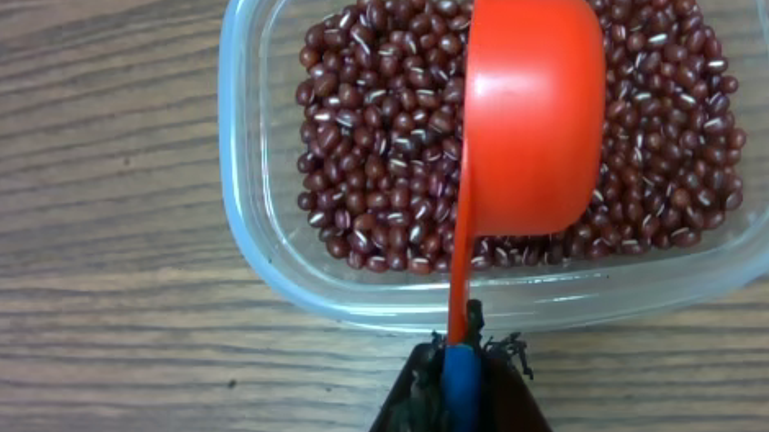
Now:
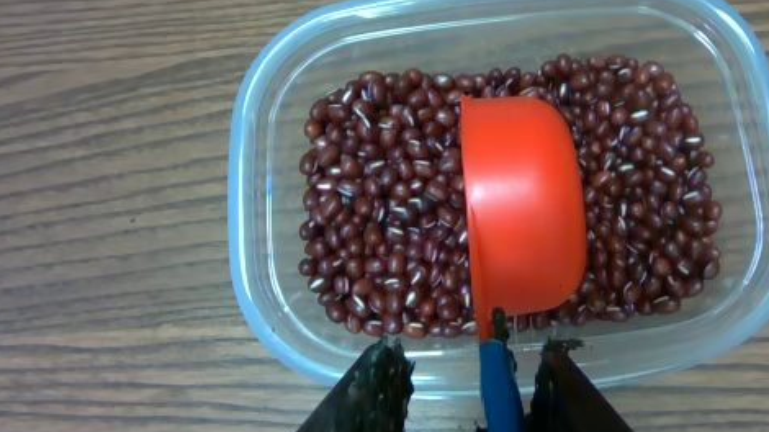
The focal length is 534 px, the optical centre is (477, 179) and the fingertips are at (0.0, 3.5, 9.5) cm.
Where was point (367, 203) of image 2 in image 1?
[368, 134]
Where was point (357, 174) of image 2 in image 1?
[357, 104]
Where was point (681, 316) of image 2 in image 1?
[699, 248]
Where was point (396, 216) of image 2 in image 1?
[399, 149]
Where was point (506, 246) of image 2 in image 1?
[510, 155]
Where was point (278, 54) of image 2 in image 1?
out of view
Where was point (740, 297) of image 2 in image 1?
[763, 228]
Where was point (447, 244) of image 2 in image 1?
[453, 178]
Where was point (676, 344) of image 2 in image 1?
[692, 275]
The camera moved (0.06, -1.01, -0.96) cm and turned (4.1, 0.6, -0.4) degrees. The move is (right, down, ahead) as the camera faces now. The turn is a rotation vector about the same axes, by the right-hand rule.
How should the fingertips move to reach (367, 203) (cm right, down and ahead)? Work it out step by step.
In image 1: (368, 134)
Lens distortion: small
Corrected for the turn = (368, 134) rotated by (-4.1, -0.6, 0.4) degrees = (363, 171)
Shift in y = 171 - 203 = -32 px
Pixels from centre = 171 - 179 = -8 px
Depth = (focal length × move down - pixels from centre × move ahead) / shift = (534 × (-1.01) - (-8) × (-0.96)) / (-32) = (-539.34 - 7.68) / (-32) = -547.02 / (-32) = 17.1 cm
Right of the camera = (x - centre x) × depth / focal length = (367 - 477) × 17.1 / 534 = -3.5 cm
Down from the camera = (y - centre y) × depth / focal length = (203 - 179) × 17.1 / 534 = 0.8 cm
From the fingertips = (right, down, depth) - fingertips = (-3.5, 0.8, 17.1) - (0.0, 3.5, 9.5) = (-3.5, -2.7, 7.6) cm
Would closing now pinch that exact spot? no
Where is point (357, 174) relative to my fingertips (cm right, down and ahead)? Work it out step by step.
In image 1: (357, 104)
Lens distortion: small
Corrected for the turn = (357, 104) rotated by (-4.1, -0.6, 0.4) degrees = (352, 142)
Shift in y = 142 - 174 = -32 px
Pixels from centre = 142 - 179 = -37 px
Depth = (focal length × move down - pixels from centre × move ahead) / shift = (534 × (-1.01) - (-37) × (-0.96)) / (-32) = (-539.34 - 35.52) / (-32) = -574.86 / (-32) = 18.0 cm
Right of the camera = (x - centre x) × depth / focal length = (357 - 477) × 18.0 / 534 = -4.0 cm
Down from the camera = (y - centre y) × depth / focal length = (174 - 179) × 18.0 / 534 = -0.2 cm
From the fingertips = (right, down, depth) - fingertips = (-4.0, -0.2, 18.0) - (0.0, 3.5, 9.5) = (-4.0, -3.7, 8.5) cm
Would closing now pinch that exact spot? no
